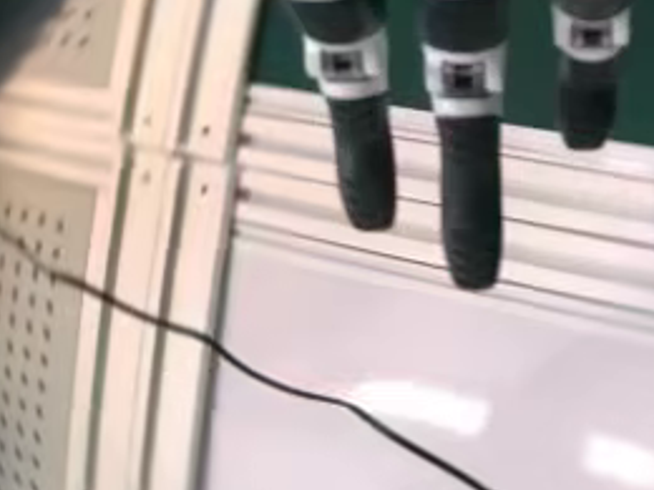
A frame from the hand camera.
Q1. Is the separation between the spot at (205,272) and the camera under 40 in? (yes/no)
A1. Yes.

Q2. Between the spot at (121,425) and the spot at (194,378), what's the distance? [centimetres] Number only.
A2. 9.0

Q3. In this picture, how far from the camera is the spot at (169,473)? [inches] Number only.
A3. 30.6

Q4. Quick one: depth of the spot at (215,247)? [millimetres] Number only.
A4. 748

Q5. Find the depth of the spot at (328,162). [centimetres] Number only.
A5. 71.0

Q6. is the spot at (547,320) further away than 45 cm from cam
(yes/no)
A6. Yes.

